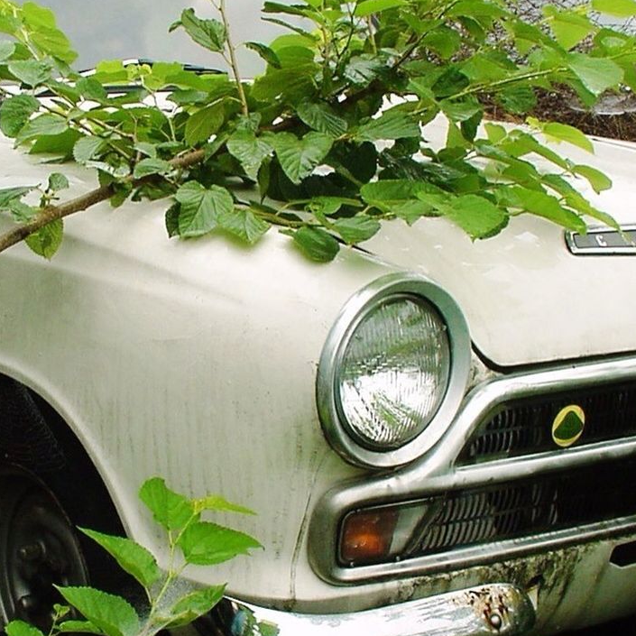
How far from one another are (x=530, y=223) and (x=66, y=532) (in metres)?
0.98

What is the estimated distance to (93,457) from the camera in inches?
69.5

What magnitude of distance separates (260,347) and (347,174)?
0.40 m

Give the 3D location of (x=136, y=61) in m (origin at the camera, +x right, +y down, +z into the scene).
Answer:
(-0.40, -0.56, 2.54)

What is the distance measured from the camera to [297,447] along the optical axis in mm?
1591

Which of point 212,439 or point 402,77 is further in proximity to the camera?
point 402,77

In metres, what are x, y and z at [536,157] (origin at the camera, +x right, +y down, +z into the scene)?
(0.45, -0.33, 2.37)

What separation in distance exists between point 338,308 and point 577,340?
0.47 metres

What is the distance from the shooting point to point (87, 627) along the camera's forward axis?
1.60 meters

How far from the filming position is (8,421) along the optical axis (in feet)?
6.52

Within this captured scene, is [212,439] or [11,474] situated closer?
[212,439]

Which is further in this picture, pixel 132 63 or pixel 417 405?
pixel 132 63

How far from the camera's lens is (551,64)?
182 cm

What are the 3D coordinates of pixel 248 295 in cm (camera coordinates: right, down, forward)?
(-10, -3, 163)

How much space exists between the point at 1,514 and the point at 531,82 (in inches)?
49.7

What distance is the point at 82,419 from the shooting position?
177 cm

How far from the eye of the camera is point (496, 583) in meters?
1.80

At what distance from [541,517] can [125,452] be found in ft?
2.24

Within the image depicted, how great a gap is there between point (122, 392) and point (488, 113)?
180 cm

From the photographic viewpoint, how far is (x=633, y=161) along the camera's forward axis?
8.62 feet

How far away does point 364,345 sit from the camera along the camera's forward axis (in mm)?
1606
